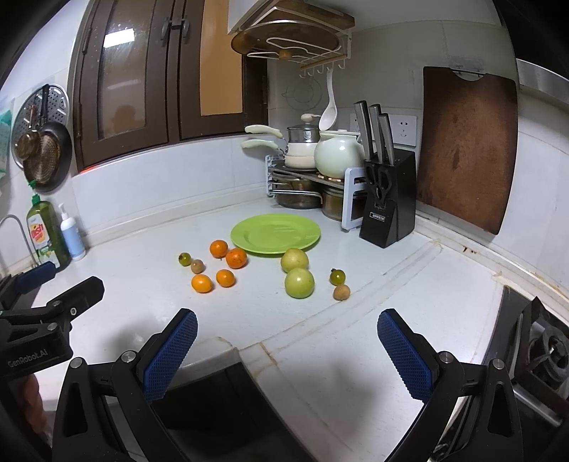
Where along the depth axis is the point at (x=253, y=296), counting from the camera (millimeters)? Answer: approximately 358 mm
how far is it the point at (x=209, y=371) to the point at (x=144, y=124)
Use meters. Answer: approximately 0.757 m
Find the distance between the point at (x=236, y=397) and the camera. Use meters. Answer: approximately 0.234 m
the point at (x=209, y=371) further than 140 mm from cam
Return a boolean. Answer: true
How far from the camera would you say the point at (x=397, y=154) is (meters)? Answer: approximately 0.429 m
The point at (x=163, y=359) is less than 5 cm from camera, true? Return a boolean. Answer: false
